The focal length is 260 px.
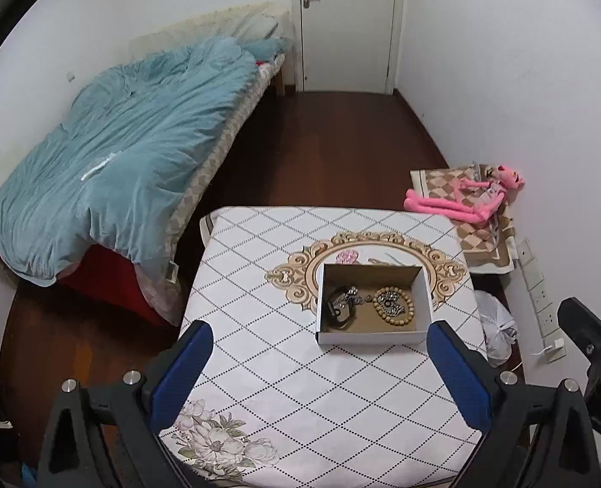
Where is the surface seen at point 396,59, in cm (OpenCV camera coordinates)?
(84.1, -168.7, 182.6)

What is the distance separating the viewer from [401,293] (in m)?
0.452

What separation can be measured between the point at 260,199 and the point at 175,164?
69.9 cm

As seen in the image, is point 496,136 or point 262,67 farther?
point 262,67

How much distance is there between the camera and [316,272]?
500 mm

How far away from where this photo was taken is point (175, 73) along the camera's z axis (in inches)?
52.67

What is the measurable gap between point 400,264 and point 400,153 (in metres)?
1.247

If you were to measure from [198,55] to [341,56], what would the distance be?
1.247m

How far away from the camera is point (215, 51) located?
1.258 metres

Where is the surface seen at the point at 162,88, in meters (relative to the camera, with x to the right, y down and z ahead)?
(-0.811, -0.890, 1.156)

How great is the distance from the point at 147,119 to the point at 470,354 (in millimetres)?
1103

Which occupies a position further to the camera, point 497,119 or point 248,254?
point 497,119

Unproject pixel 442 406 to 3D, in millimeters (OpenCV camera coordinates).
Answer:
(229, 270, 322)

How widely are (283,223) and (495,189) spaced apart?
0.777 meters

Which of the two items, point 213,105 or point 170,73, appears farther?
point 170,73

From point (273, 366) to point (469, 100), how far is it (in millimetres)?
1366

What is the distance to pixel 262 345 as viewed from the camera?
41.8 cm

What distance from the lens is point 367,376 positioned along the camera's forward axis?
373 mm

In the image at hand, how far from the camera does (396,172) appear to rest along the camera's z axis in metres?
1.378

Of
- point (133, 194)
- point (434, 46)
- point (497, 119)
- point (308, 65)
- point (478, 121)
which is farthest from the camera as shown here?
point (308, 65)

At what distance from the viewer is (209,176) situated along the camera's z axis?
76.9 centimetres

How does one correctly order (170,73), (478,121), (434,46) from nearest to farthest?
(478,121) < (434,46) < (170,73)

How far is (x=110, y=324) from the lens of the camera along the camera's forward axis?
2.888 ft
